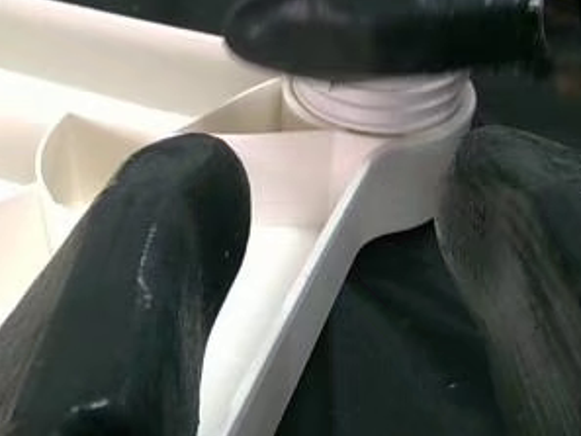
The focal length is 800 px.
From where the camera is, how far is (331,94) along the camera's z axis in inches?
7.58

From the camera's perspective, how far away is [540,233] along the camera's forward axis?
0.073 m

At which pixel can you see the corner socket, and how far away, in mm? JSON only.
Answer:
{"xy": [382, 100], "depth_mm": 191}

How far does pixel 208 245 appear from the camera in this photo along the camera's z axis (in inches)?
3.23

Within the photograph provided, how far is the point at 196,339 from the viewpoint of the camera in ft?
0.240

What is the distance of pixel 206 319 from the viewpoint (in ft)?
0.269

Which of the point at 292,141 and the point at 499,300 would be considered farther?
the point at 292,141

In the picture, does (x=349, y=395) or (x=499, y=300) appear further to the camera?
(x=349, y=395)

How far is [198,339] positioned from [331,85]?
0.123 meters

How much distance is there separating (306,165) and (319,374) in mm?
52

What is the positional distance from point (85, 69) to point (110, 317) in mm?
191

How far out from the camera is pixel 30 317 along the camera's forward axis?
6.7 cm

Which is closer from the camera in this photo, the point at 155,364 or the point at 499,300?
the point at 155,364

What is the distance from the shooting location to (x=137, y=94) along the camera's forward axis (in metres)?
0.238

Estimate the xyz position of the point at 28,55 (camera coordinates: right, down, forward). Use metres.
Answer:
(-0.084, -0.051, 0.246)

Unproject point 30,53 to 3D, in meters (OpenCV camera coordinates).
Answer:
(-0.083, -0.052, 0.245)

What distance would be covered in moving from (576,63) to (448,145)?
47 mm

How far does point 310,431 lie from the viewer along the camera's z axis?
0.637 feet
